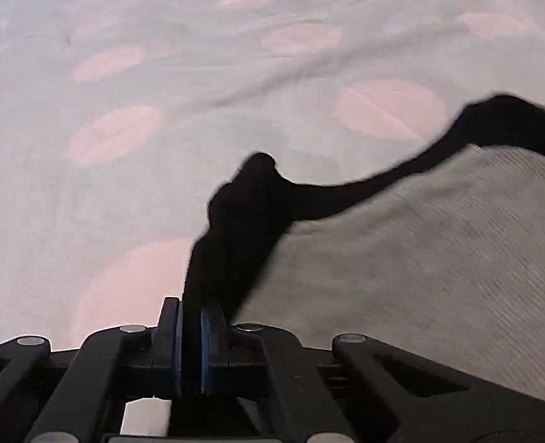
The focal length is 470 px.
Query: Does the spot at (314, 129) lie farther from the camera than the spot at (68, 280)? Answer yes or no.
Result: yes
Query: what is distance between the spot at (528, 24) and the spot at (298, 307)
Give it in mm.
Result: 357 millimeters
Query: Is the separation between the spot at (166, 346) and the camera under 46 millimeters? Answer yes or no.
Result: no
Query: Is the camera closer to the spot at (528, 24) than to the spot at (298, 307)? Answer yes or no.
Result: no
Query: Tell me if the spot at (40, 251) is nearer to the camera than 100 millimeters. Answer yes or no.
Result: no
Query: Distance from camera to the spot at (376, 260): does it exceed 100 millimeters? Answer yes or no.
Result: yes
Query: What's the distance between the spot at (166, 346) and the spot at (68, 280)? Give it in mm.
Result: 132 millimeters
